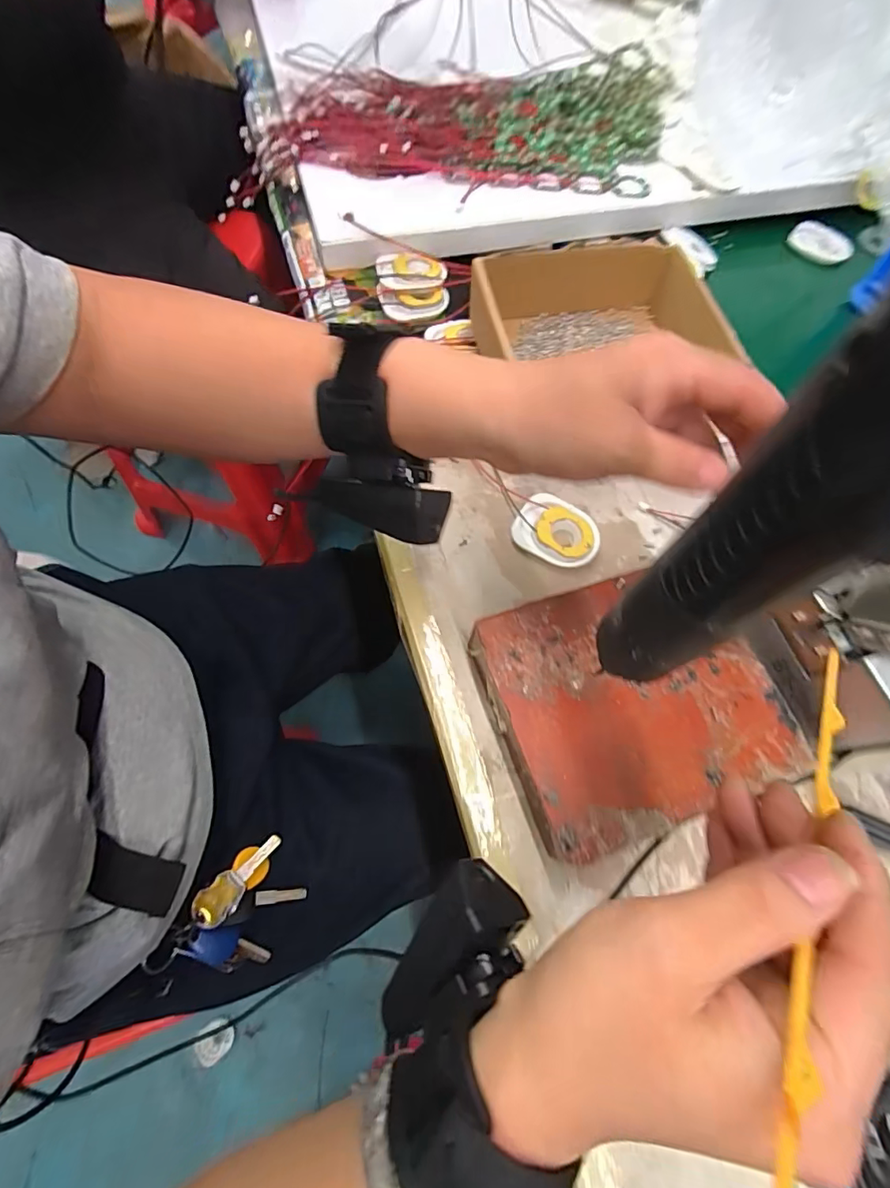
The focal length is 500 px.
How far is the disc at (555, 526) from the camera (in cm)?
34.3
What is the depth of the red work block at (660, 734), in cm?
28.1
